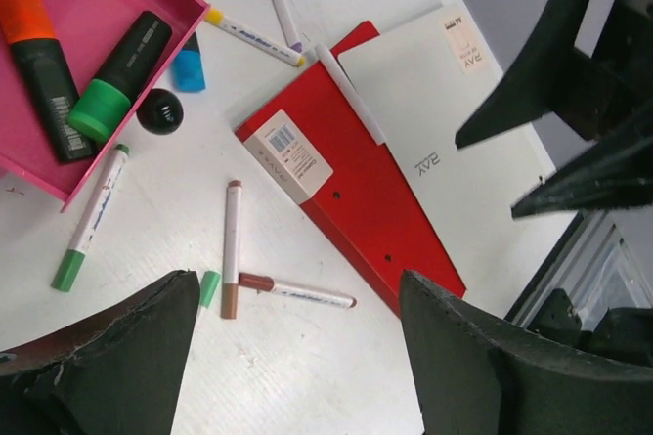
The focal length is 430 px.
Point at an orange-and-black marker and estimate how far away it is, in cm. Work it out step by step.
Position in the image: (25, 23)
Endpoints: (25, 79), (65, 63)
Size in the image = √((65 − 25)² + (79 − 63)²) = 43 px
True size ≈ 2.5 cm
Depth = focal length × true size / size in the image = 430 × 2.5 / 43 = 25.0 cm
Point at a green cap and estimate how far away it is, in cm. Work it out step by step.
Position in the image: (101, 108)
Endpoints: (84, 134), (115, 88)
Size in the image = √((115 − 84)² + (134 − 88)²) = 55 px
True size ≈ 3.5 cm
Depth = focal length × true size / size in the image = 430 × 3.5 / 55 = 27.4 cm
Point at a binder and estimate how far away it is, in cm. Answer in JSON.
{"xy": [305, 136], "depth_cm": 41.3}
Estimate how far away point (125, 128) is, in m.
0.35
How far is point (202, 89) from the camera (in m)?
0.38
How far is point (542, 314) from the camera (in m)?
0.56
